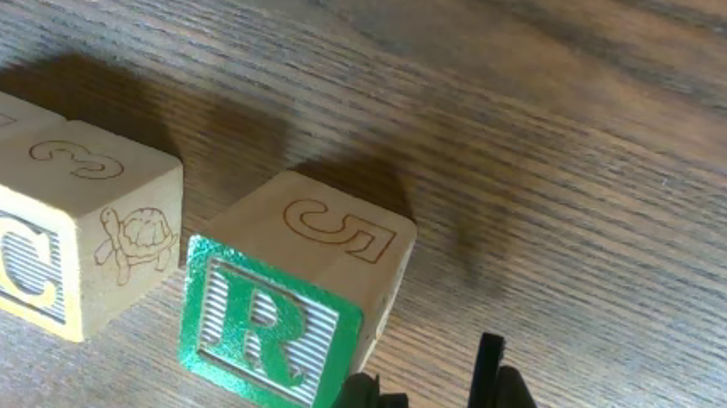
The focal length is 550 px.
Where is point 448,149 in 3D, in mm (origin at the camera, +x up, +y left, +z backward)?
(10, -15, -98)

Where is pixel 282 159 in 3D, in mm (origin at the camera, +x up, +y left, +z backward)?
(9, 16, -111)

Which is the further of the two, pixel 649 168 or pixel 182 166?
pixel 182 166

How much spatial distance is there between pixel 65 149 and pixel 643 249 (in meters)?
0.111

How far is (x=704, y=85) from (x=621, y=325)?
0.150 ft

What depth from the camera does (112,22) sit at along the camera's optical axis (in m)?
0.113

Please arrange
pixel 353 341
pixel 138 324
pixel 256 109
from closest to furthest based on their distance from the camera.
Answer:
pixel 353 341
pixel 256 109
pixel 138 324

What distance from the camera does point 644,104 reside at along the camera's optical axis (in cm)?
8.4

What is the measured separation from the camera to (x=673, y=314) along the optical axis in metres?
0.095

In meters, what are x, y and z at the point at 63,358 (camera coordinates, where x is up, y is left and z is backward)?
(-0.045, 0.087, -0.166)

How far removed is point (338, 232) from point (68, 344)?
0.355 ft

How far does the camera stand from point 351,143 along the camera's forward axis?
104 mm

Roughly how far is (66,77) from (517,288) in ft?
0.345

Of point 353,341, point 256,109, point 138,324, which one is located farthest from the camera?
point 138,324

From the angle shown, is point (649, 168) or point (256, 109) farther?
point (256, 109)

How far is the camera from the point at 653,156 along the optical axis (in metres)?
0.086

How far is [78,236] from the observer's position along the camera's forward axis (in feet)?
0.319

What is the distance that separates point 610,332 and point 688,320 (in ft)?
0.045

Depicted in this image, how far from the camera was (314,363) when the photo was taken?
0.089 m

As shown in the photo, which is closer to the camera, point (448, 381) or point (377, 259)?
point (377, 259)

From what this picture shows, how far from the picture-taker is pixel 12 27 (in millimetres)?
122

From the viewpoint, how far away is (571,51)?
84mm
